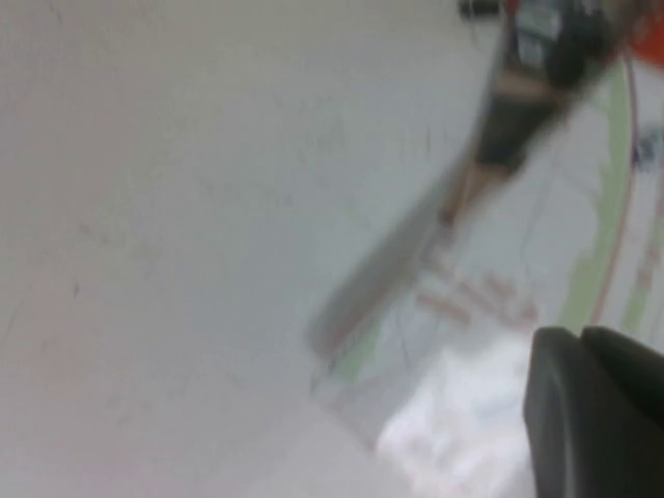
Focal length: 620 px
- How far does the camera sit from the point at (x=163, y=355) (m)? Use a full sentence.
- Along the camera's viewing axis, the point at (x=163, y=355) is 0.259 metres out.
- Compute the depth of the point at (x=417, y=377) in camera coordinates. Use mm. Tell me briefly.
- The point at (x=417, y=377) sits 230 millimetres from the camera.
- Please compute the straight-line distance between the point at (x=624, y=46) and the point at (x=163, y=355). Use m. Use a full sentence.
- The direct distance between the point at (x=624, y=46) and the point at (x=163, y=355) works out to 0.205 metres.
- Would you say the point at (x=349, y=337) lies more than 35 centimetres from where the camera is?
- no
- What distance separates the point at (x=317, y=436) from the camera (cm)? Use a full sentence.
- The camera is separated from the point at (x=317, y=436) by 25.7 centimetres.
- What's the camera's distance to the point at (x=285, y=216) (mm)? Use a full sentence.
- From the viewpoint of this photo, the point at (x=285, y=216) is 245 millimetres away.
